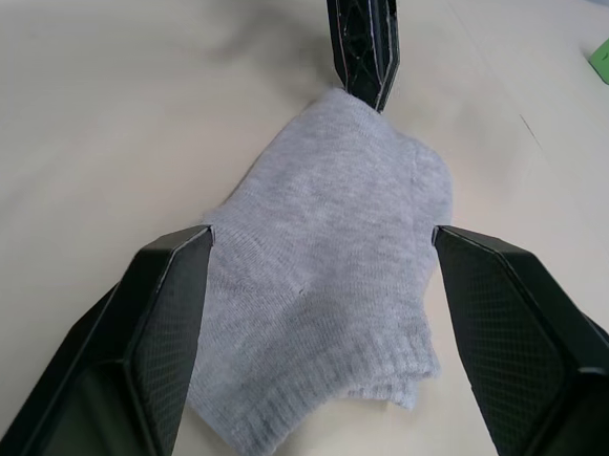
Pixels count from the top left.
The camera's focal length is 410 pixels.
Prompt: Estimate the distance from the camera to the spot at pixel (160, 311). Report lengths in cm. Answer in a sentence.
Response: In camera coordinates, the spot at pixel (160, 311) has a depth of 6.6 centimetres.

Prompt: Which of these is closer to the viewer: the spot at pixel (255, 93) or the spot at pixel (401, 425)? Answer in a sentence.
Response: Comparing the spot at pixel (255, 93) with the spot at pixel (401, 425), the nearer to the camera is the spot at pixel (401, 425).

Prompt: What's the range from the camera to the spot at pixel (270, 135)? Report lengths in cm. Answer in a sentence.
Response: The distance between the lens and the spot at pixel (270, 135) is 20.5 centimetres.

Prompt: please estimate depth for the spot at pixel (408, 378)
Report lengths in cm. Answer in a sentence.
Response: From the lens, the spot at pixel (408, 378) is about 13.0 centimetres away.

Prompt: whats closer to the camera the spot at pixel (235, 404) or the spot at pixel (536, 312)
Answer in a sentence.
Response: Of the spot at pixel (235, 404) and the spot at pixel (536, 312), the one in front from the camera's view is the spot at pixel (536, 312).

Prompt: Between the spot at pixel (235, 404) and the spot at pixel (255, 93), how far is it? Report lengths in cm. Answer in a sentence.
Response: The actual distance between the spot at pixel (255, 93) and the spot at pixel (235, 404) is close to 16.5 centimetres.

